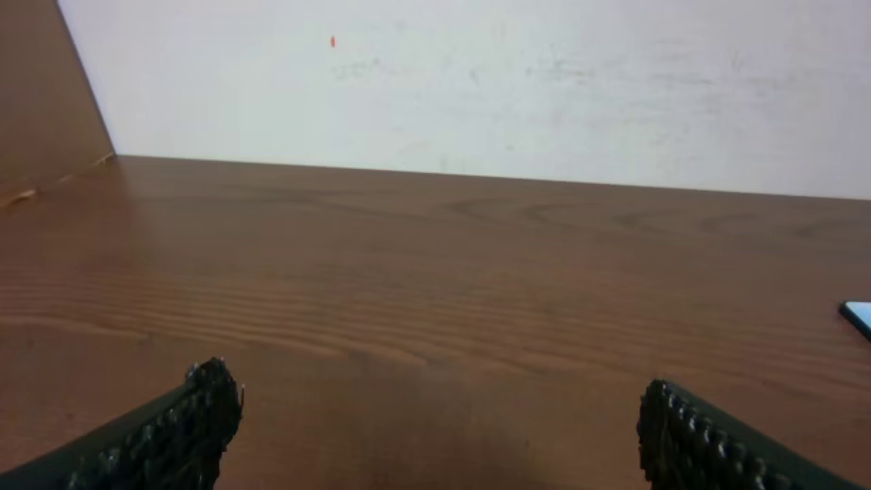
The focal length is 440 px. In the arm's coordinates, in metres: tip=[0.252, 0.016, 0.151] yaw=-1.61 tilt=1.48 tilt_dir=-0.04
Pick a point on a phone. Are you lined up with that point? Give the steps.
Phone: at (851, 306)
Going straight down, the gripper lands: below the picture
Error right in the picture ≈ 0.354 m
Error up in the picture ≈ 0.226 m
Picture right, in the arm's axes = (cos(yaw), sin(yaw)) = (cos(-1.61), sin(-1.61)) = (-0.039, -0.999)
Picture up, in the arm's axes = (-sin(yaw), cos(yaw)) = (0.999, -0.039)
Move = error right * picture right + error up * picture up = 0.354 * (-0.039, -0.999) + 0.226 * (0.999, -0.039) = (0.212, -0.362) m
Target = tip + move = (0.252, 0.016) + (0.212, -0.362) = (0.464, -0.346) m
Distance to move = sqrt(0.212^2 + (-0.362)^2) = 0.420 m
Lined up (within 0.02 m)? 0.420 >= 0.02, so no
